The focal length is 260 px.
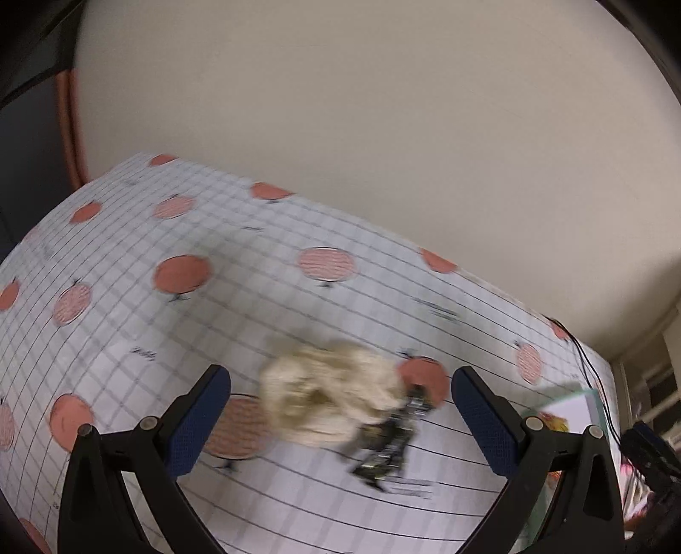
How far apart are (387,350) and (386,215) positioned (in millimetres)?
226

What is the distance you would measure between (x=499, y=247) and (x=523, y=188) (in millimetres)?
111

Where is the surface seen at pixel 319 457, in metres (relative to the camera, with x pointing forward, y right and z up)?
(0.187, -0.014, -0.137)

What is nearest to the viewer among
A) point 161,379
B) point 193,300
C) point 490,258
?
point 161,379

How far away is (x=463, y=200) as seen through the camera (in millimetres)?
343

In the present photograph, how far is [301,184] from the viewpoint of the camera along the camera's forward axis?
0.408m

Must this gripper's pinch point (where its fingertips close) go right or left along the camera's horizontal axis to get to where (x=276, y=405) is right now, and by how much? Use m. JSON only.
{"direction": "left", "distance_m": 0.050}

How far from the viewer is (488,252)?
0.382m

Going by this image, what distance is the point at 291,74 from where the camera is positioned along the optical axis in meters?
0.292

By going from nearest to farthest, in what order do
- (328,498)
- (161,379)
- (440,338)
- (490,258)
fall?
1. (328,498)
2. (161,379)
3. (440,338)
4. (490,258)

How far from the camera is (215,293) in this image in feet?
0.865

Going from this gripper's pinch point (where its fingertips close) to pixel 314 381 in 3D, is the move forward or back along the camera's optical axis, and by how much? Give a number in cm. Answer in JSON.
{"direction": "forward", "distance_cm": 6.7}

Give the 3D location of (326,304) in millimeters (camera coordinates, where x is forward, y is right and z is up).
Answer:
(287, -11, -13)

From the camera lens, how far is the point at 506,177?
29.5cm

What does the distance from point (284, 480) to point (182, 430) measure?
0.498ft

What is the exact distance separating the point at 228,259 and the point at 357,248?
0.171m

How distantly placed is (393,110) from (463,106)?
0.323 feet

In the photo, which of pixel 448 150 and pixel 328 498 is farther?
pixel 448 150

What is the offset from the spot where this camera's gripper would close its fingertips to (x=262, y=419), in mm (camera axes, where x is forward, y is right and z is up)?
(67, -63, -72)

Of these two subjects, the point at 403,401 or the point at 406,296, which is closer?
the point at 403,401

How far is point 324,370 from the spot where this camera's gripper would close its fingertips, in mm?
73

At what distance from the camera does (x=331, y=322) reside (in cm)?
27.4

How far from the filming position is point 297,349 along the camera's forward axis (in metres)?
0.247

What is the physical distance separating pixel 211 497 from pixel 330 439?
113 mm

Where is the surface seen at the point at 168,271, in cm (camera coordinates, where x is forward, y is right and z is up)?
(26.5, -20.0, 2.5)

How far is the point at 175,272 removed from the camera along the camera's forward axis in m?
0.267

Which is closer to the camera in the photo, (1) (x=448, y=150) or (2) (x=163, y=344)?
(2) (x=163, y=344)
